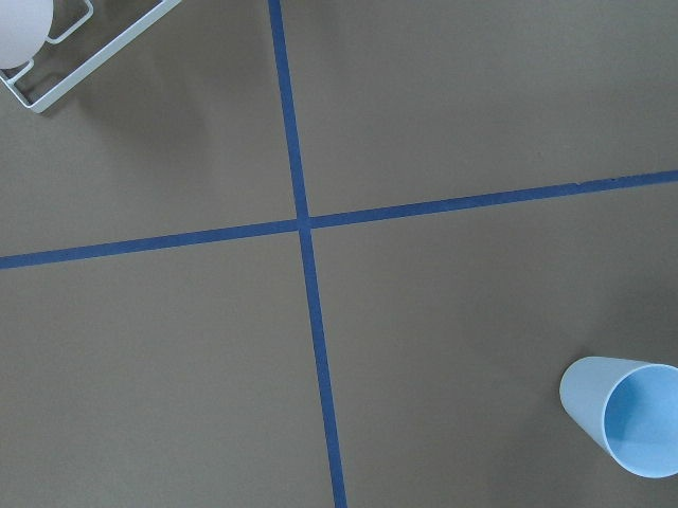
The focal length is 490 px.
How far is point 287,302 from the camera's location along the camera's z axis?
0.409 meters

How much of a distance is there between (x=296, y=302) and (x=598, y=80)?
0.318 metres

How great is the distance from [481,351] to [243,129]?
272 mm

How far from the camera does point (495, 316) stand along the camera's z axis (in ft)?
1.357

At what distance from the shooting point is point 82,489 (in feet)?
1.324

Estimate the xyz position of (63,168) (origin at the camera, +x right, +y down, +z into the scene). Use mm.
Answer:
(-228, -73, 406)

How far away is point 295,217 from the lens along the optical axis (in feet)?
1.346

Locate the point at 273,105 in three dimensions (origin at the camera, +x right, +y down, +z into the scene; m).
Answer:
(-0.055, -0.127, 0.411)

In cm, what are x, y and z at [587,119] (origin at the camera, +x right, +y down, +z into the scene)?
(21.0, -11.7, 41.8)

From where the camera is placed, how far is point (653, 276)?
41.7 cm

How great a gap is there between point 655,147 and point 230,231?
36.7 cm

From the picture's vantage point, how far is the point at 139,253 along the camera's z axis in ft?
1.335

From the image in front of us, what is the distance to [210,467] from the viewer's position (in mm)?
406

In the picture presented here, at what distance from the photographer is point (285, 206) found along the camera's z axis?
0.410 m

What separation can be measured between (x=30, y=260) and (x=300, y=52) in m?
0.282

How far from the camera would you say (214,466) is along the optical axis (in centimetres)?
40.6

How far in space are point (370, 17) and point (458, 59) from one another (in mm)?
82

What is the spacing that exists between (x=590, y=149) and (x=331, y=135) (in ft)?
0.722
